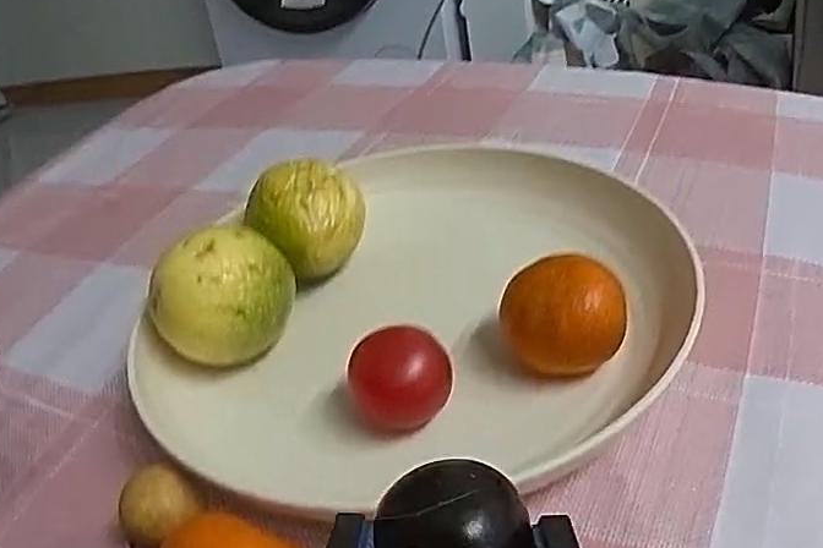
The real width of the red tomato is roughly 3.2 cm.
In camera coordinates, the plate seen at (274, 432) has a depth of 24.0 cm.
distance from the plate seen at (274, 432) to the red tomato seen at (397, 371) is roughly 5.0 cm
